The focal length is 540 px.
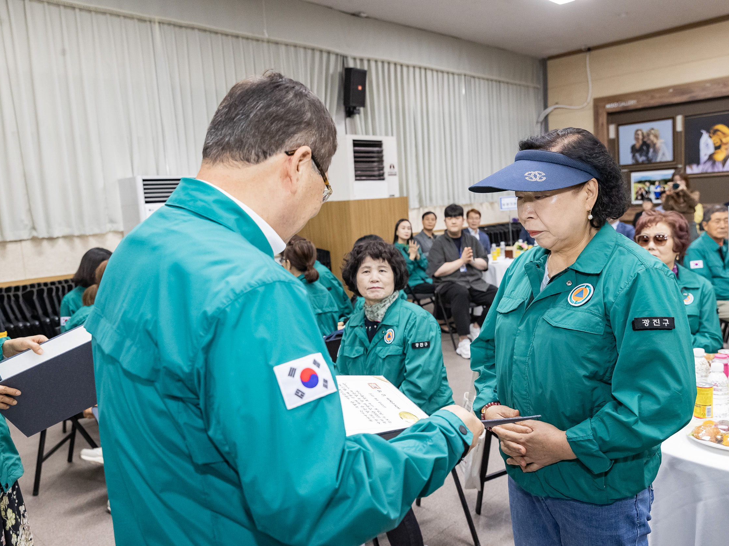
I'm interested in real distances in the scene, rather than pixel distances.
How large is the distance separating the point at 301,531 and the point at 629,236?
6.54m

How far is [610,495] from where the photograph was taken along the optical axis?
4.12 ft

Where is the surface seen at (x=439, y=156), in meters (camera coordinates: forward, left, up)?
(8.36, -1.18, 1.83)

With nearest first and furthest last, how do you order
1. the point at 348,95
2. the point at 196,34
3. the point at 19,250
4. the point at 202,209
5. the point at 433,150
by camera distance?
the point at 202,209 → the point at 19,250 → the point at 196,34 → the point at 348,95 → the point at 433,150

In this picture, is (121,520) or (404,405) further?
(404,405)

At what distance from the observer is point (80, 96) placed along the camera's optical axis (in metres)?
5.07

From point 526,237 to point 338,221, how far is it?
3.22m

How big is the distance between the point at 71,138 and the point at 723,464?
5463mm

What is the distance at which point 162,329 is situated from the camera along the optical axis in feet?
2.38

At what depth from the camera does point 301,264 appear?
3.79 m

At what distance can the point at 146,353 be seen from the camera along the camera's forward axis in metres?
0.75

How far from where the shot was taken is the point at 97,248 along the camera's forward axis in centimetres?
381

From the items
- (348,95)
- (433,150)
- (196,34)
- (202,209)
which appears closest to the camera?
(202,209)

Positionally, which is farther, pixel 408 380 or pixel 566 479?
pixel 408 380

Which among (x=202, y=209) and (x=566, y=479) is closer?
(x=202, y=209)

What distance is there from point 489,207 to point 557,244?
28.0 feet

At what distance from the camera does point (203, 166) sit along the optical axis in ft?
2.90

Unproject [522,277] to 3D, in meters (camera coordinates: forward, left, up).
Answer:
(1.50, -0.45, -0.01)

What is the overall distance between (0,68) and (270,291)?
523 centimetres

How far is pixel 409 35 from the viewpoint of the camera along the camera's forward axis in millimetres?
7830

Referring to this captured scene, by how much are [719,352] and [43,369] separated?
2559 mm

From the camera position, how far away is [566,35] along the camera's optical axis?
8629 mm

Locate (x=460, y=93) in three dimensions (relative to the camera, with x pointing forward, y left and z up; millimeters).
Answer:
(8632, -1566, 2907)
